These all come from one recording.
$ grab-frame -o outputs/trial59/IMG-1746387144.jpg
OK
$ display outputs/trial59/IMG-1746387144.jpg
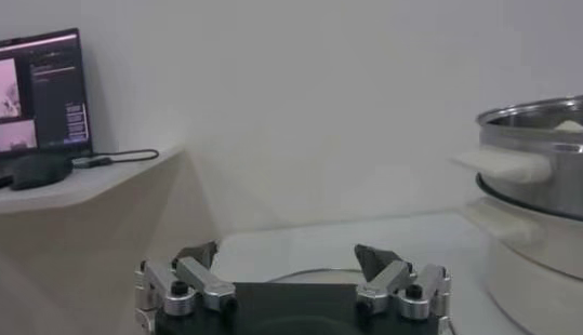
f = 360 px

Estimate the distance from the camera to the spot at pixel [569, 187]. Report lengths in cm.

About 30.7 centimeters.

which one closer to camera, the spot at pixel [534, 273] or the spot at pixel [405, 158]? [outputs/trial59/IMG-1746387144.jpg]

The spot at pixel [534, 273].

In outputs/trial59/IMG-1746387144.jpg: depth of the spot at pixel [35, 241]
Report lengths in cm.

About 82.3 centimeters.

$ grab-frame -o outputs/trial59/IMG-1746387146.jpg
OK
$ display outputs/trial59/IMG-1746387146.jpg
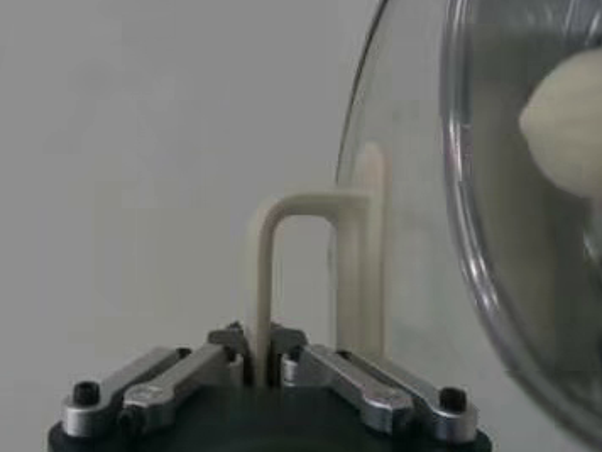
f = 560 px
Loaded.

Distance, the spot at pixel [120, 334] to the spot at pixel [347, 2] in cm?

About 37.6 centimeters.

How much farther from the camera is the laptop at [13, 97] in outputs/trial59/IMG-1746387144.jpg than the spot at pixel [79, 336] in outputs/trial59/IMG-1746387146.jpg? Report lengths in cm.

19.7 centimeters.

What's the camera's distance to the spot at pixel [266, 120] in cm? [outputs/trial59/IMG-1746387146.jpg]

About 51.8 centimeters.

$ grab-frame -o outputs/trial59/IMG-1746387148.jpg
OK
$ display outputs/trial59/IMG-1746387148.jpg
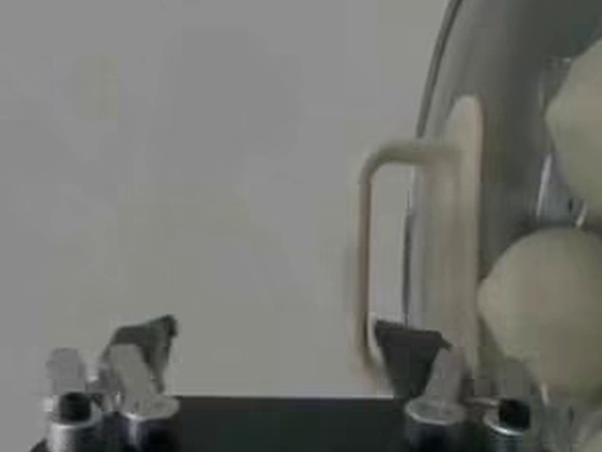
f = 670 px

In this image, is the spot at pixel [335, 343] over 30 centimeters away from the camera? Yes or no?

Yes.

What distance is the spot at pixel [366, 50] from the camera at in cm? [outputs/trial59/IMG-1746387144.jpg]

About 66.7 centimeters.

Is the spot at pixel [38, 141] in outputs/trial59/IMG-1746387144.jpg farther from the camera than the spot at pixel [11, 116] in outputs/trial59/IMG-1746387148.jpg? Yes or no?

Yes.

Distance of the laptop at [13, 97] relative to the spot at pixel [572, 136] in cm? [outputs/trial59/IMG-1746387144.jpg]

About 91.1 centimeters.

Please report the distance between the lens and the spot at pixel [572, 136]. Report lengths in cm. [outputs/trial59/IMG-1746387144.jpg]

About 29.9 centimeters.

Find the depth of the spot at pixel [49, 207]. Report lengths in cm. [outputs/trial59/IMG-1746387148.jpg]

About 53.9 centimeters.

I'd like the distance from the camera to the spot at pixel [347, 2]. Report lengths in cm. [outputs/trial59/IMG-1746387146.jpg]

About 51.6 centimeters.

